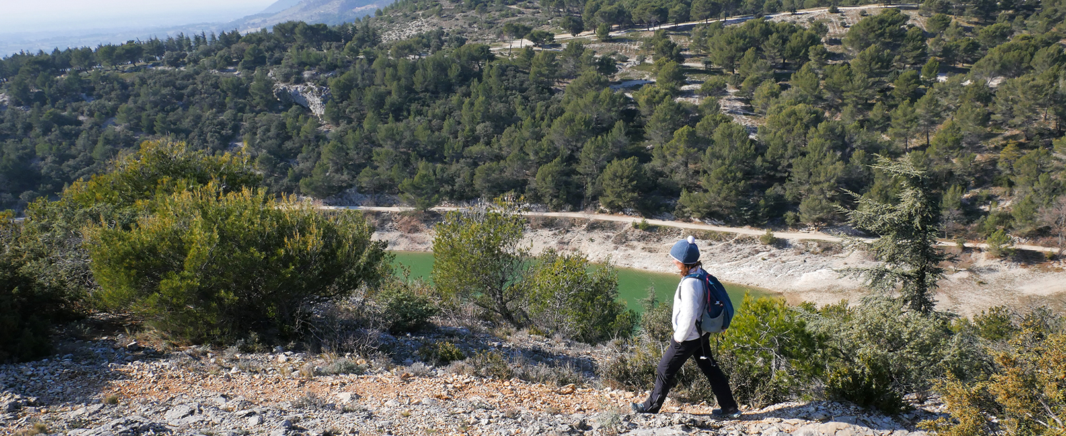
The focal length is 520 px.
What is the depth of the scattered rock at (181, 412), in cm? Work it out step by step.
Edge pixels: (165, 415), (197, 407)
Actual size ≈ 37.9 cm
Size in pixels = √((197 - 165)² + (415 - 407)²) = 33 px
Depth = focal length · actual size / size in pixels = 520 · 37.9 / 33 = 597.2 cm
